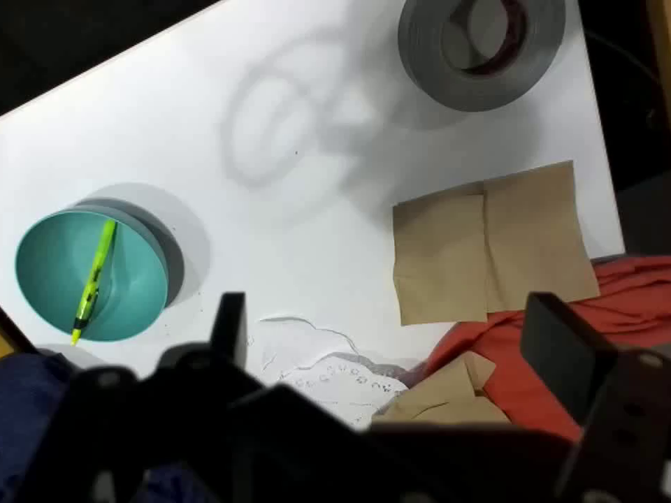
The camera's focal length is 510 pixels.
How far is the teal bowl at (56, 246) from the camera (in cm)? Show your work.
True size ≈ 17.2 cm
Edge pixels: (16, 272), (167, 272)
Apparent size = 167 − 16 = 151 px
Distance = focal length × true size / apparent size = 510 × 17.2 / 151 = 58.1 cm
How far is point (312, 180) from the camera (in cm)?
60.3
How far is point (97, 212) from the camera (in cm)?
55.7
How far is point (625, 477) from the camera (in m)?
0.073
